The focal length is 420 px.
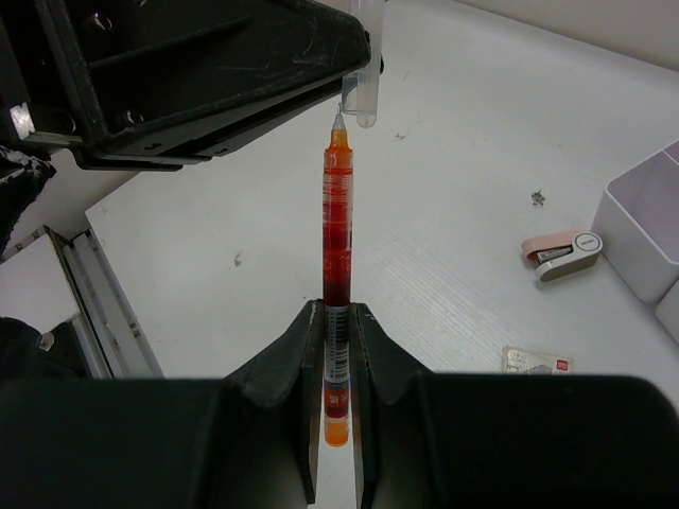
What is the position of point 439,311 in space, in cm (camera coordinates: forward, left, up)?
(41.5, -10.3, -5.8)

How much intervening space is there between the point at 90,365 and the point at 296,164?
1.190 ft

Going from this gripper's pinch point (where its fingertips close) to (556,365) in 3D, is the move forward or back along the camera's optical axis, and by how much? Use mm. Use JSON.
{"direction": "forward", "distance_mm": 197}

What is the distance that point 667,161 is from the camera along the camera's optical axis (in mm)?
347

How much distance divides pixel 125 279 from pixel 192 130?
19.32 inches

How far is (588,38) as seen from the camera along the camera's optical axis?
57.1cm

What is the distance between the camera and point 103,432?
0.103ft

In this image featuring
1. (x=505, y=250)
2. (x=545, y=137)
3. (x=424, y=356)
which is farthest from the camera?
(x=545, y=137)

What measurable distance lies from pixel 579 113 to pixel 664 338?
0.292 metres

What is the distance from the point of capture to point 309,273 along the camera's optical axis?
0.480 metres

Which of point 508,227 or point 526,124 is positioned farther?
point 526,124

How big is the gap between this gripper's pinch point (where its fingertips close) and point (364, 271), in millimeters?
314

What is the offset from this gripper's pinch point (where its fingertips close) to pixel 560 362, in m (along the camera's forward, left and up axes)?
(0.198, -0.188, -0.071)

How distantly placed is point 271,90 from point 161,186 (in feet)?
1.901

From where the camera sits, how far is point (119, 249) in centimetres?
59.0

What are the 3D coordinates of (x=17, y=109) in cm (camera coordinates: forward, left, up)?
(11.4, 8.8, 4.0)

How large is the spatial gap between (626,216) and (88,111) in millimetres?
388

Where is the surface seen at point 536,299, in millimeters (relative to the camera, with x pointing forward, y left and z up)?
(397, -192, -45)

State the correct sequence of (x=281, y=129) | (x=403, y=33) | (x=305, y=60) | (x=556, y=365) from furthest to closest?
(x=403, y=33) > (x=281, y=129) > (x=556, y=365) > (x=305, y=60)

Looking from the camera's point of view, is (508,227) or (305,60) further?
(508,227)

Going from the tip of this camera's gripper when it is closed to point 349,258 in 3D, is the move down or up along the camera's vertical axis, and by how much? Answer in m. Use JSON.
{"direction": "up", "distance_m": 0.019}

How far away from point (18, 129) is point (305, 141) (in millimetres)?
515

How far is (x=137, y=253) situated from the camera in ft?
1.882

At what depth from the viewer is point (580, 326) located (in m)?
0.374

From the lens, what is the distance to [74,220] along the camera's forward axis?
0.685m

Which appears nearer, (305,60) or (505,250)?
(305,60)

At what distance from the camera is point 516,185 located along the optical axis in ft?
1.560
